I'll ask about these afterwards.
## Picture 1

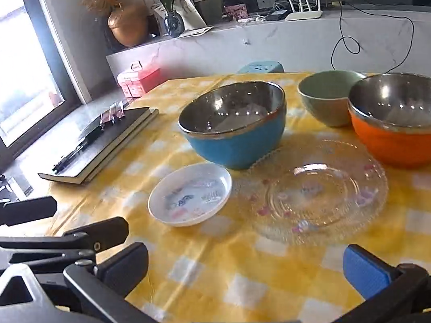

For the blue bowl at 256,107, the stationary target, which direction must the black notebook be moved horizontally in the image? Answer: right
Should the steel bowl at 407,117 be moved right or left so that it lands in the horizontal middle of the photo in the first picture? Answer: left
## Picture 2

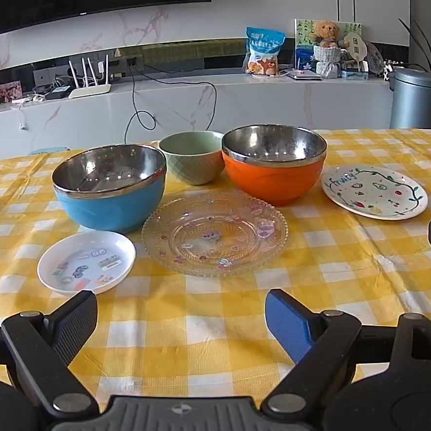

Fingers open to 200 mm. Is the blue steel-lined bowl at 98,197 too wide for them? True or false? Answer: false
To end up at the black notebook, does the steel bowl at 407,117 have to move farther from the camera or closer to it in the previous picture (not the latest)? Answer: farther
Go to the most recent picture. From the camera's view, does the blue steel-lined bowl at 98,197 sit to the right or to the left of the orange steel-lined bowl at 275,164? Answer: left
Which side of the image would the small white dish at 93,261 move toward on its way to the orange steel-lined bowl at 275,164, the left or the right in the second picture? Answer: right
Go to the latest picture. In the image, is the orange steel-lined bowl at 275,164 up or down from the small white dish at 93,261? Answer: up
